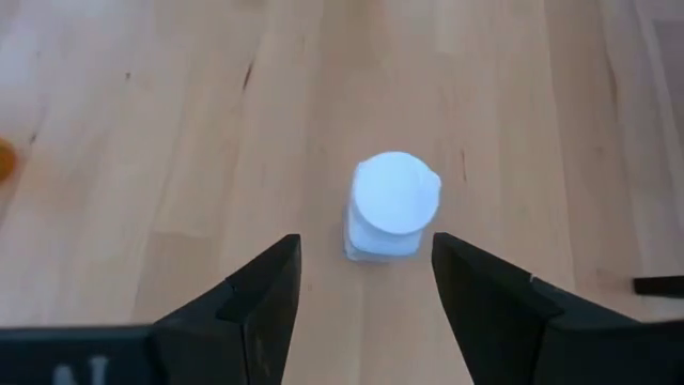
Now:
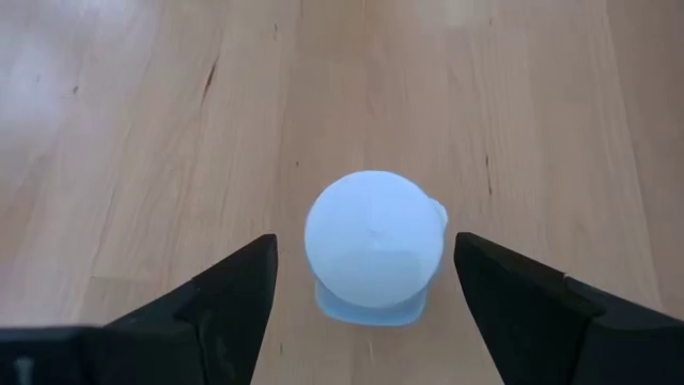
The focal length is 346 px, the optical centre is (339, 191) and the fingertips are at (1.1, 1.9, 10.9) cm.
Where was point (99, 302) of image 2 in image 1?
[160, 253]
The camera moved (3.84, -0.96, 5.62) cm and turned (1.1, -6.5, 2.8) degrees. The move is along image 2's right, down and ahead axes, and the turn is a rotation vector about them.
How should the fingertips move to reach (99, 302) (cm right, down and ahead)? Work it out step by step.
Match in image 1: (160, 253)
Lens distortion: small
Corrected for the turn = (160, 253) rotated by (-1.1, 6.5, -2.8) degrees = (210, 264)
Shift in x = 210 - 99 = 111 px
Pixels from centre = 210 - 339 = -129 px
Depth = (focal length × move right - pixels from centre × move ahead) / shift = (346 × 3.84 - (-129) × 5.62) / 111 = (1328.64 - (-724.98)) / 111 = 2053.62 / 111 = 18.5 cm
Right of the camera ≈ -13.0 cm
Down from the camera ≈ 6.0 cm
Offset = (right, down, depth) - fingertips = (-13.0, 6.0, 18.5) - (1.1, 1.9, 10.9) = (-14.1, 4.1, 7.6) cm
Between the fingers? no
